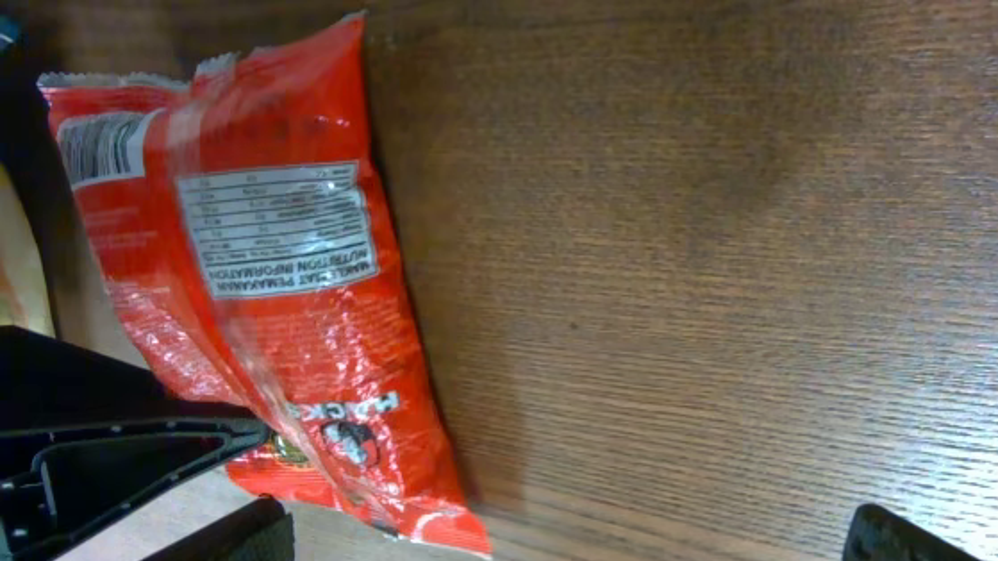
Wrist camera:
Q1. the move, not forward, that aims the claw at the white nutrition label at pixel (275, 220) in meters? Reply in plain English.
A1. Centering the claw on the white nutrition label at pixel (275, 220) means moving it 0.076 m left and 0.032 m up.

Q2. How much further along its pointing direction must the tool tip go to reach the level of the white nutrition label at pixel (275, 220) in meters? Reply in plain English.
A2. The white nutrition label at pixel (275, 220) lies ahead of the gripper tips, along the gripper axis, by 0.075 m.

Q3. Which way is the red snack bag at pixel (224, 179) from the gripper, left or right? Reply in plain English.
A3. To line up with the red snack bag at pixel (224, 179), the gripper must shift left.

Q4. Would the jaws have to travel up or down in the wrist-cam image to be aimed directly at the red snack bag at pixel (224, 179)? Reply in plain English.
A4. For the fingers to point right at the red snack bag at pixel (224, 179), the wrist-cam view says move up.

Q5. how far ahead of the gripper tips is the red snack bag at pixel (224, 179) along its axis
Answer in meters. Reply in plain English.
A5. Only counting the approach direction, the red snack bag at pixel (224, 179) is forward of the fingertip plane by 0.076 m.

